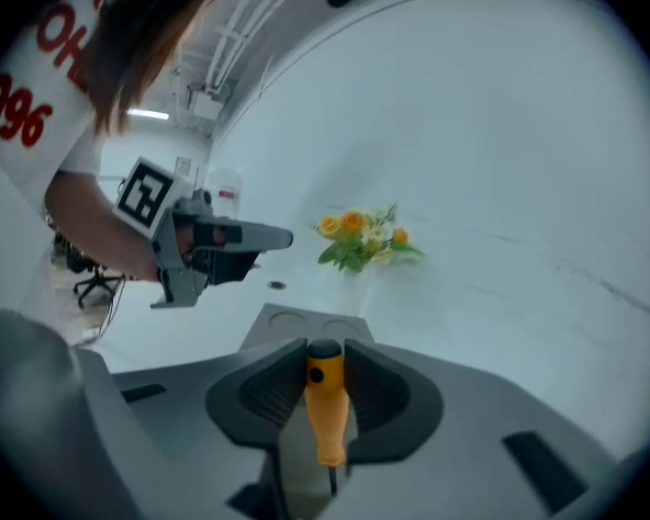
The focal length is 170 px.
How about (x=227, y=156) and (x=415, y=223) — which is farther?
(x=227, y=156)

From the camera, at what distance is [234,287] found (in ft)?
1.706

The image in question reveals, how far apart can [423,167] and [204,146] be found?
514.4 cm

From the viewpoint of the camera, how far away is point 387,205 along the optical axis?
37.0 cm

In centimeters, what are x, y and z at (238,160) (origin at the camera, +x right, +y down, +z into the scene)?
(-72.4, -83.1, 117.4)

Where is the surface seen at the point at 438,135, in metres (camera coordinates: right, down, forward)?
(0.249, -0.273, 0.268)

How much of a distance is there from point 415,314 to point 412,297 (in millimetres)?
38

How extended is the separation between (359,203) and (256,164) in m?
0.842

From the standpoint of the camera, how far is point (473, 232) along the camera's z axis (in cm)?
24.5

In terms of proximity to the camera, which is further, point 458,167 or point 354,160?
point 354,160

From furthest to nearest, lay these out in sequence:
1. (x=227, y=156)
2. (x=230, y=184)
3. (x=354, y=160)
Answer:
(x=227, y=156) → (x=230, y=184) → (x=354, y=160)

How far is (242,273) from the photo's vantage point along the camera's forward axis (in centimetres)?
21.7

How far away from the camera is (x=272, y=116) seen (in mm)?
794

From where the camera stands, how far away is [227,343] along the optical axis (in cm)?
30.5

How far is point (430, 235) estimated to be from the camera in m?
0.305

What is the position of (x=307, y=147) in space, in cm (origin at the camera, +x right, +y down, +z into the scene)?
(-6.7, -43.9, 57.0)

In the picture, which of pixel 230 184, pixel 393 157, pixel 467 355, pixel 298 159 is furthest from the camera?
pixel 230 184

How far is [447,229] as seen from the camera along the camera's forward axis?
0.921ft

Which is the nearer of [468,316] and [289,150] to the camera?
[468,316]

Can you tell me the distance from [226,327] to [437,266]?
488mm

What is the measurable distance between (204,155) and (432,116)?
4.998 m

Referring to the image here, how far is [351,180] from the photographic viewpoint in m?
0.438

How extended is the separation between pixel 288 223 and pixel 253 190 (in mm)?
476
